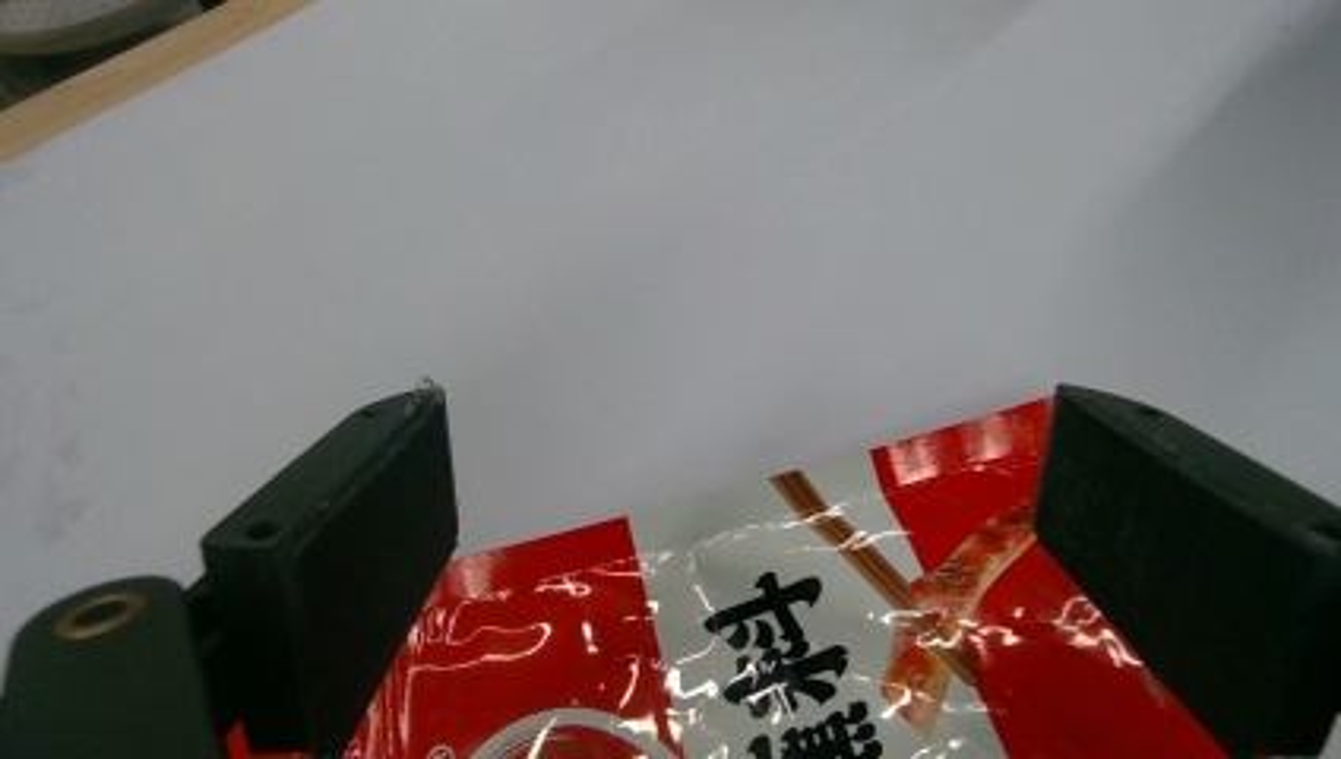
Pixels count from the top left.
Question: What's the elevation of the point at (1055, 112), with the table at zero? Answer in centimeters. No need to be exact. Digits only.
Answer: 0

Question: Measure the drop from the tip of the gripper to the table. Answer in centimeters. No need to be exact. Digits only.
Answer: 6

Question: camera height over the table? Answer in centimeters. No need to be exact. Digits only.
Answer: 16

